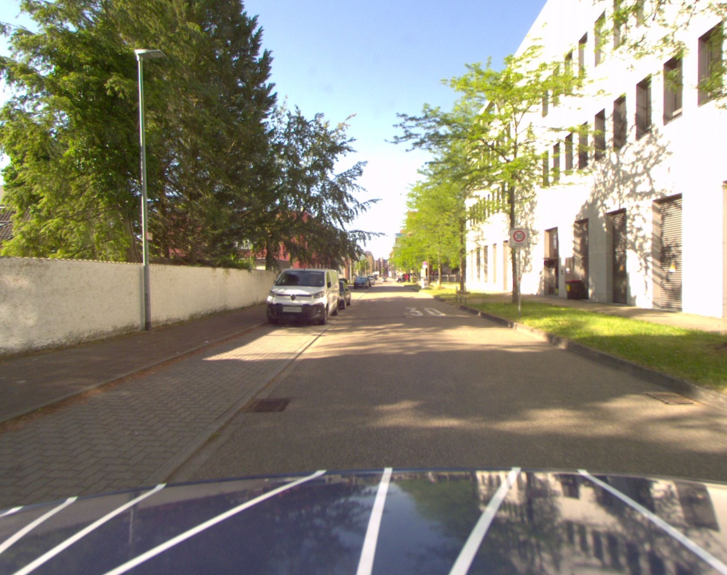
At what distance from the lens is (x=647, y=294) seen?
46.6ft

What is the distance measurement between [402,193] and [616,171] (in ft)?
108

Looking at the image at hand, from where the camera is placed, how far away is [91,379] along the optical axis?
6059mm

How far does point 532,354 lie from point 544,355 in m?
0.23

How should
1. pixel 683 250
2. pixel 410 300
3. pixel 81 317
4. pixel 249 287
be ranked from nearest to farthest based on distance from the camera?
pixel 81 317
pixel 683 250
pixel 249 287
pixel 410 300

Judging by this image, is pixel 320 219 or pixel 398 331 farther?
pixel 320 219

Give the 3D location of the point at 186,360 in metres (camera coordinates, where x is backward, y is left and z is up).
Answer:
(-7.57, 3.36, -1.40)

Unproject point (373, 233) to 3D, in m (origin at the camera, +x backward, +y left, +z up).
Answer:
(-24.07, -0.76, 3.46)

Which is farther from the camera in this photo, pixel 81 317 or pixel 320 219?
pixel 320 219

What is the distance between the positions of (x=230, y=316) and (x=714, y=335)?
14.9 meters

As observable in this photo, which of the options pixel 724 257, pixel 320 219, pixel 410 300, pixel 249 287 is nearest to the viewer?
pixel 724 257

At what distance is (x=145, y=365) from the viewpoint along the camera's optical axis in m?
7.17

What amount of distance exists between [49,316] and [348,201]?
1869 cm

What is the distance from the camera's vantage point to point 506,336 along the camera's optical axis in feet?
33.1

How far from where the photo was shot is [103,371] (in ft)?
21.5

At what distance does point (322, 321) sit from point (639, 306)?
12.8m

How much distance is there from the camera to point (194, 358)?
7.83m

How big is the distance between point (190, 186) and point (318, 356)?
379 inches

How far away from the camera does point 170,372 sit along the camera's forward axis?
6812mm

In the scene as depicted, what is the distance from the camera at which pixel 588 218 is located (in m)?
18.4

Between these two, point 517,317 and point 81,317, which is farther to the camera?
point 517,317

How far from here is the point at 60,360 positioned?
739 centimetres

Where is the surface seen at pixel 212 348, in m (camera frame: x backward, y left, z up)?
(-8.73, 3.30, -1.34)
